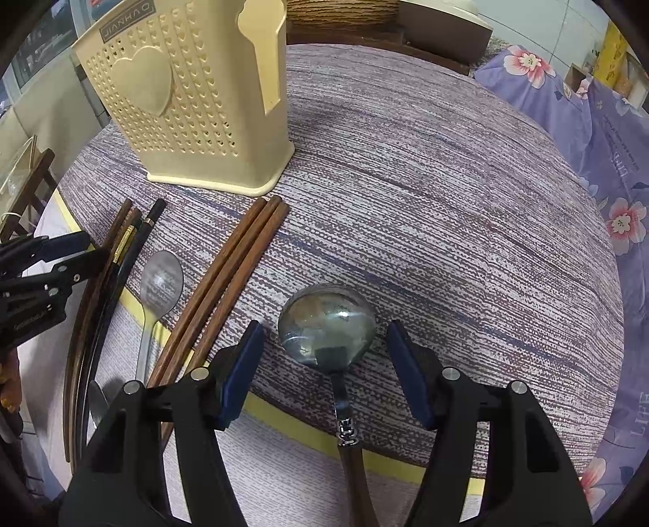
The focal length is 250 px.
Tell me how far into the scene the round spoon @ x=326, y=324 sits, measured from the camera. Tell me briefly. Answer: 0.102 m from the camera.
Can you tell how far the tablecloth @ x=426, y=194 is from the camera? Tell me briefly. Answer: Roughly 0.164 m.
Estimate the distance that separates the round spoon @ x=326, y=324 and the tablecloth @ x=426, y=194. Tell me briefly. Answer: I get 0.120 m.
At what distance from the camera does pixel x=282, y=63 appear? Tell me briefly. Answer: I'd say 0.115 m.
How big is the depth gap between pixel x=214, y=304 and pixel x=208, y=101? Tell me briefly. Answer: Just about 0.030 m.
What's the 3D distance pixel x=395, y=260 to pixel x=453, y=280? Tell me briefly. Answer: I get 0.038 m.
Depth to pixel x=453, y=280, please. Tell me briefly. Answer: The depth is 0.135 m.
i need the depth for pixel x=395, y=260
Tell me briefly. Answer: The camera is 0.142 m from pixel x=395, y=260.
